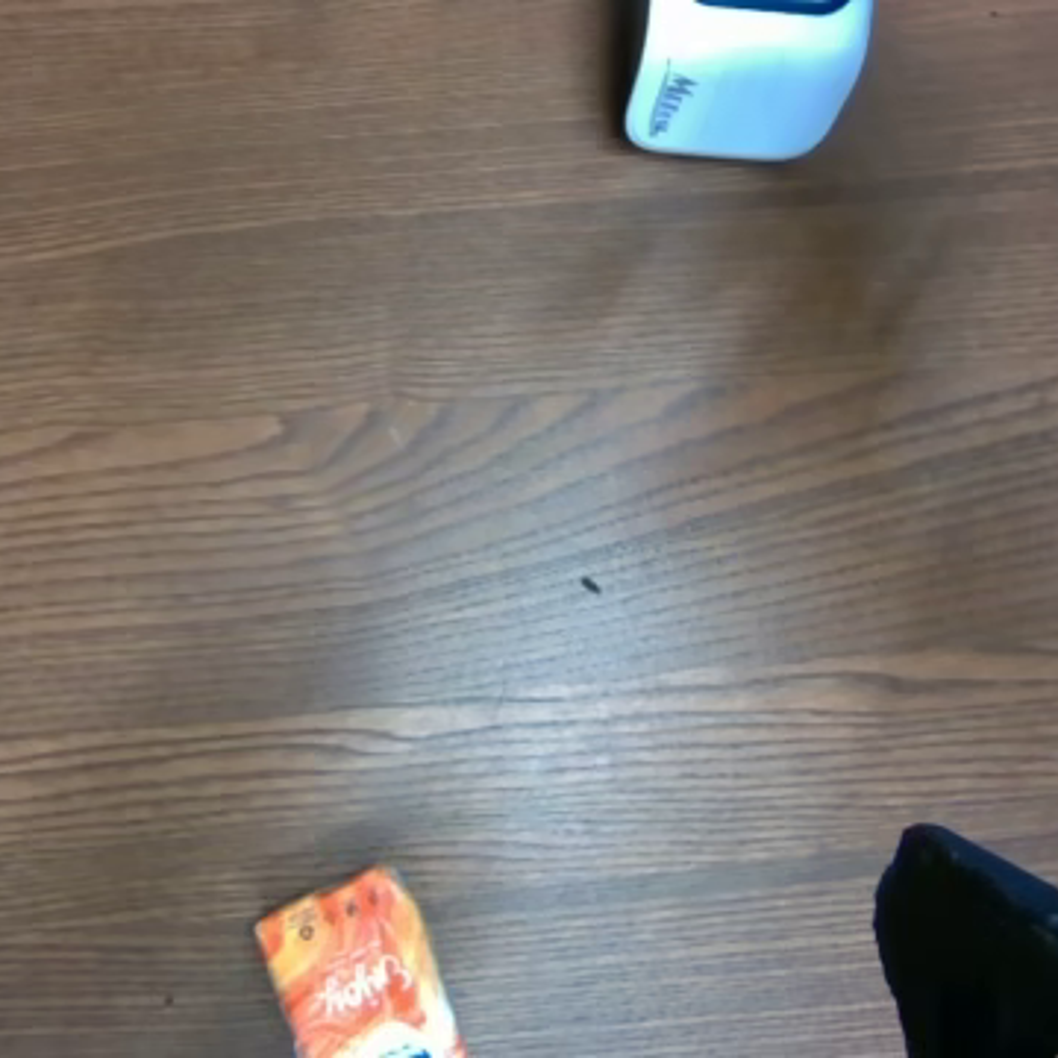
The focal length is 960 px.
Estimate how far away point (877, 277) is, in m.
0.419
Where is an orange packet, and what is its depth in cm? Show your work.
Pixel: (345, 938)
Opposite edges: (282, 1008), (432, 957)
Span in the image = sqrt((432 - 282)**2 + (1008 - 957)**2) = 158 px
Physical span ~ 5.3 cm
Distance from the camera = focal length * physical span / span in the image = 960 * 5.3 / 158 = 32.2 cm
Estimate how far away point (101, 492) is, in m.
0.386
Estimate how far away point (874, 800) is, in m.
0.365
